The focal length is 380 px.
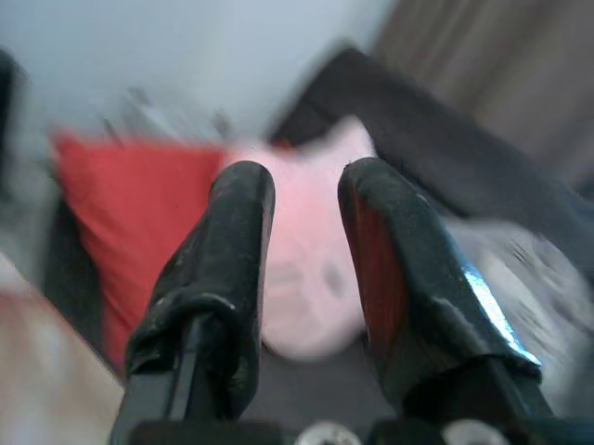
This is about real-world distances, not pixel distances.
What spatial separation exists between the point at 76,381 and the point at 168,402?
0.176m

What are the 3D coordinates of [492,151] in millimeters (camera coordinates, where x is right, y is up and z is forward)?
(492, 180, 948)

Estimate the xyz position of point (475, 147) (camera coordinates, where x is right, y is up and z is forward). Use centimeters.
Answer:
(45.1, 19.0, 95.2)

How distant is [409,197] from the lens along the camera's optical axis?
0.243ft

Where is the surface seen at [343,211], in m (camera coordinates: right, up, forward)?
(0.011, 0.003, 0.096)

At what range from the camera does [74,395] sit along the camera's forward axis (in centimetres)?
19.3

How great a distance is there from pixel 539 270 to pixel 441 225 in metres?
0.835

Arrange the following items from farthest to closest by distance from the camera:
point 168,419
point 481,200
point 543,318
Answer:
point 481,200
point 543,318
point 168,419

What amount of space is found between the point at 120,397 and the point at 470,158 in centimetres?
94.0

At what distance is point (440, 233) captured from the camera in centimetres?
6.8

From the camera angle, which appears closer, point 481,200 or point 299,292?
point 299,292

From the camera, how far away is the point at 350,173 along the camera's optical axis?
91mm

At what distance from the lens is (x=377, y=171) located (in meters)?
0.087

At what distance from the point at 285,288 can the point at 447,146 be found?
0.591 meters

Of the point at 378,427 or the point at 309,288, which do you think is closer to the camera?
the point at 378,427

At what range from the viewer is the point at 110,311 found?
0.573 meters

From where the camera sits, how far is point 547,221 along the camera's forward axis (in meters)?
0.849

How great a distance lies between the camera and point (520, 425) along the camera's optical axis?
0.059 m

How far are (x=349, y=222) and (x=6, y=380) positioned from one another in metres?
0.192

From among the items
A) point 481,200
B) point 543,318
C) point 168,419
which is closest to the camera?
point 168,419

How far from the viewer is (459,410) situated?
0.237 feet

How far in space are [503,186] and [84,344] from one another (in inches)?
36.65
